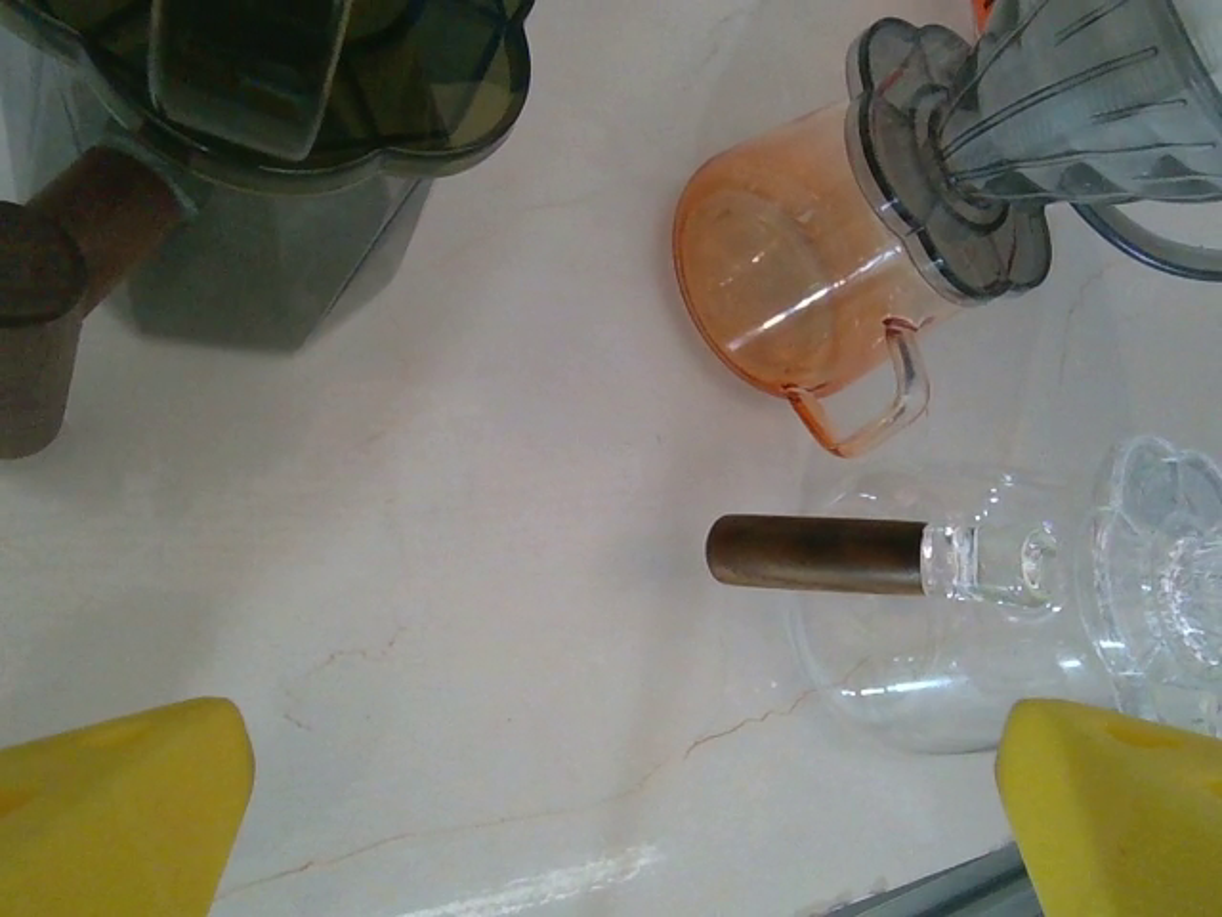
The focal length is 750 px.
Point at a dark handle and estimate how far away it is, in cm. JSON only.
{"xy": [766, 553], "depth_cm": 21.7}
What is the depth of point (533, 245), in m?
0.26
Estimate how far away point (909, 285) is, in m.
0.23
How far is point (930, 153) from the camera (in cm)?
22.3
